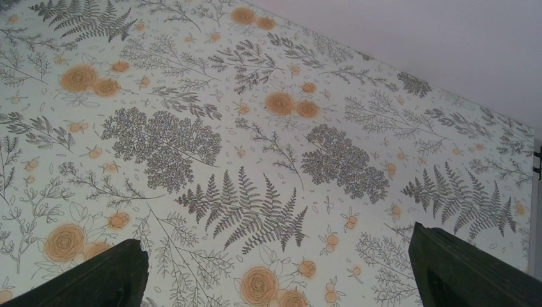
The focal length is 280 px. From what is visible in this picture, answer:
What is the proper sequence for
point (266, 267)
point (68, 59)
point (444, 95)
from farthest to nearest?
point (444, 95) → point (68, 59) → point (266, 267)

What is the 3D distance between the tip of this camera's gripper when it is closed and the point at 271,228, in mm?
234

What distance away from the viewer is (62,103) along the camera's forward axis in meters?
0.357

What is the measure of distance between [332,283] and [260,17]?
1.363ft

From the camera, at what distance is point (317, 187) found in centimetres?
35.0

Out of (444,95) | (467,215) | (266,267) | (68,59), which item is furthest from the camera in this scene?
(444,95)

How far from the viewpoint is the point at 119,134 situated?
1.146 feet

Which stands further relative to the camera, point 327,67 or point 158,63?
point 327,67

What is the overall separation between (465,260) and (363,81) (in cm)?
40.0

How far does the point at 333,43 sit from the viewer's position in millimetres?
455

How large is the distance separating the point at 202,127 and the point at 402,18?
31.4 cm

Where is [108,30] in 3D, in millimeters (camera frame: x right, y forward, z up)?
(-250, 414, 191)

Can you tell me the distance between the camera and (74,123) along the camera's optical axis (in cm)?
34.9

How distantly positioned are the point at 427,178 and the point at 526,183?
0.151m

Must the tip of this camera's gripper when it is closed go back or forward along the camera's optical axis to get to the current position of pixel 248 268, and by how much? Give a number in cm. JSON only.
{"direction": "forward", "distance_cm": 20.8}

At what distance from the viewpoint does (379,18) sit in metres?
0.393

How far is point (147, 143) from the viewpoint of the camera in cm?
34.9

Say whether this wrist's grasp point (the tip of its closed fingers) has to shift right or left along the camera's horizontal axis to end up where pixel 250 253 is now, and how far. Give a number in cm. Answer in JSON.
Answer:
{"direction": "left", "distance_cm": 2.7}

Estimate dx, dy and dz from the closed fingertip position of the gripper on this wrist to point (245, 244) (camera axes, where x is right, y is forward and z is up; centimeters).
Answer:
(-3.2, 21.8, -6.7)

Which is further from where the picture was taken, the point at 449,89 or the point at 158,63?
the point at 449,89

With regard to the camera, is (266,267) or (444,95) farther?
(444,95)

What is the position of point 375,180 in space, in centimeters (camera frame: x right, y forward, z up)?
(13.7, 36.3, -3.3)

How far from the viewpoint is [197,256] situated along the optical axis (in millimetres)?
303

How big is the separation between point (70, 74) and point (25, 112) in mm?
74

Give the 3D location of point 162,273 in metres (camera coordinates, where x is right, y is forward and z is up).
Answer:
(-0.118, 0.292, -0.126)

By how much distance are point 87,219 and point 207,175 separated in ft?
0.458

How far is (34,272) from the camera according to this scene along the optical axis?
279mm
